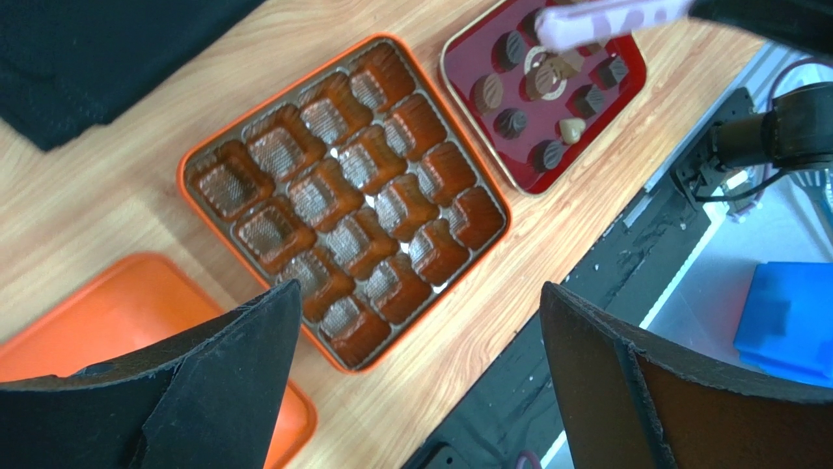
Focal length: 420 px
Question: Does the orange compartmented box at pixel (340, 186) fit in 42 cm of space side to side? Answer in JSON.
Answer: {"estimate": true}

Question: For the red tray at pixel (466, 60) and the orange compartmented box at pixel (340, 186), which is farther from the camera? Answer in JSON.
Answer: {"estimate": "red tray"}

